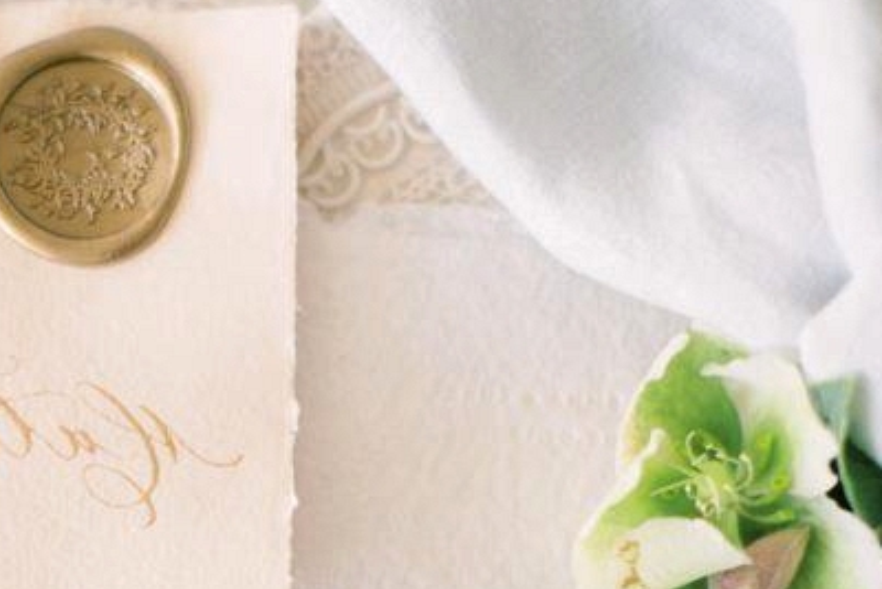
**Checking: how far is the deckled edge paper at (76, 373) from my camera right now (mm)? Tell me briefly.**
Around 347 mm.

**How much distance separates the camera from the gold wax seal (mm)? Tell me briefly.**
The camera is 352 mm from the gold wax seal.

